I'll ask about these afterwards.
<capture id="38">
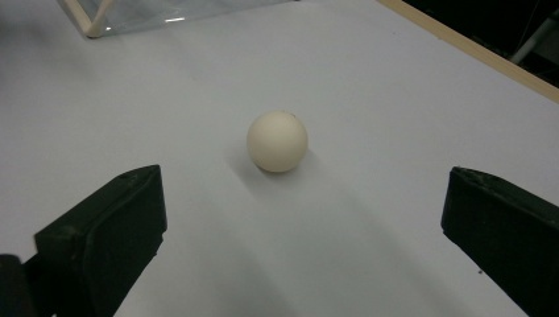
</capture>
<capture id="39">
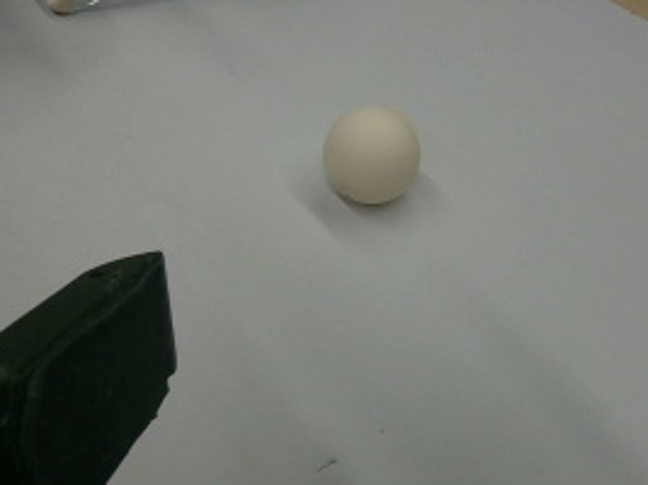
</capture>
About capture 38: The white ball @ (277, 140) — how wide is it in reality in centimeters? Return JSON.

{"estimate_cm": 3.8}

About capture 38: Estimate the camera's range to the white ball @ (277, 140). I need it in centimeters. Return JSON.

{"estimate_cm": 17.0}

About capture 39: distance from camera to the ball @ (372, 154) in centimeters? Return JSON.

{"estimate_cm": 20.1}

